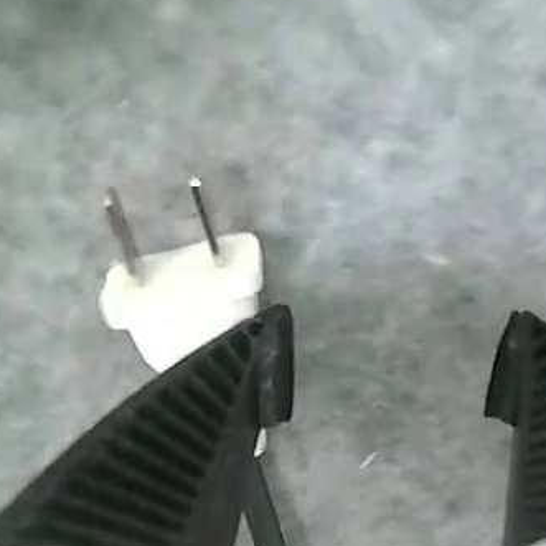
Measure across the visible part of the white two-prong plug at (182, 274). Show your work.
True size ≈ 2.5 cm
Endpoints: (105, 284), (261, 265)
Size in pixels = √((261 - 105)² + (284 - 265)²) = 157 px
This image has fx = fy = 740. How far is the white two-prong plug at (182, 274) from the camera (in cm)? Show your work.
Distance from the camera = focal length · true size / size in pixels = 740 · 2.5 / 157 = 11.8 cm
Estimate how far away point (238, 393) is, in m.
0.103
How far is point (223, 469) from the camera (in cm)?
9.3
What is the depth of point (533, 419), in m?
0.099
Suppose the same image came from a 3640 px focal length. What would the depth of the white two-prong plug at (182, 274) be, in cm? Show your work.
Distance from the camera = focal length · true size / size in pixels = 3640 · 2.5 / 157 = 58.0 cm
